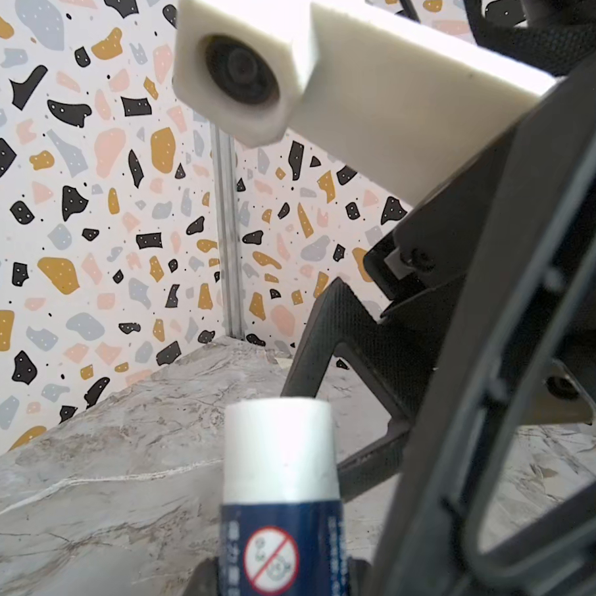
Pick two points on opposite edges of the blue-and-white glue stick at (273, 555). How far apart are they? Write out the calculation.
Real size ≈ 2.3 cm
Edges: (220, 555), (345, 555)
Apparent size = 345 - 220 = 125 px
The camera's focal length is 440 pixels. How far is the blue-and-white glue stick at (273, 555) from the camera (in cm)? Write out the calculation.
Depth = focal length × real size / apparent size = 440 × 2.3 / 125 = 8.1 cm
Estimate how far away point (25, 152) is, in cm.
54.2
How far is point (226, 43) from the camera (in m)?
0.104
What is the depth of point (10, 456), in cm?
55.2
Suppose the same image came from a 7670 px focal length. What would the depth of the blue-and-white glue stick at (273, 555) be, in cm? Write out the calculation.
Depth = focal length × real size / apparent size = 7670 × 2.3 / 125 = 141.1 cm
